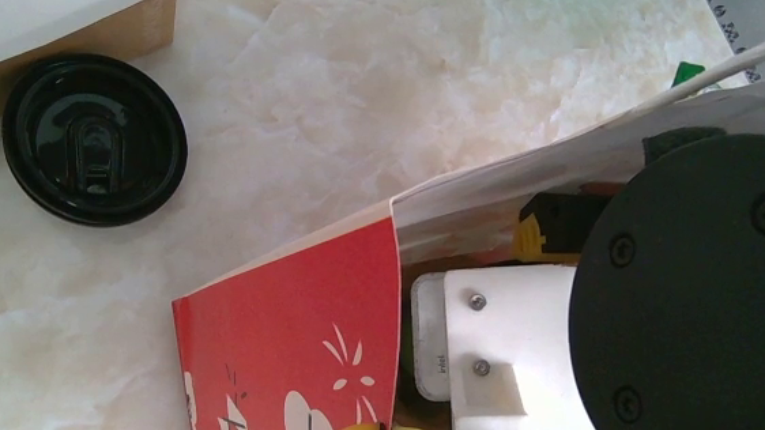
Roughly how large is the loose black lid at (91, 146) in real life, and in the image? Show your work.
Actual size ~ 9.0 cm
Opposite edges: (67, 219), (120, 62)
Apparent size = sqrt((120 - 67)**2 + (219 - 62)**2) = 166 px
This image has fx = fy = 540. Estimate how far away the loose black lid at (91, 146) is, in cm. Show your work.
Depth = focal length * actual size / apparent size = 540 * 9.0 / 166 = 29.3 cm
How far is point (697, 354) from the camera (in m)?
0.081
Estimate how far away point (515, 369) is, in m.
0.166
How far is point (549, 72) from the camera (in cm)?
47.9
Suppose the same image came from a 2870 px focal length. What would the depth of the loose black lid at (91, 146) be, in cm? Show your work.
Depth = focal length * actual size / apparent size = 2870 * 9.0 / 166 = 155.6 cm
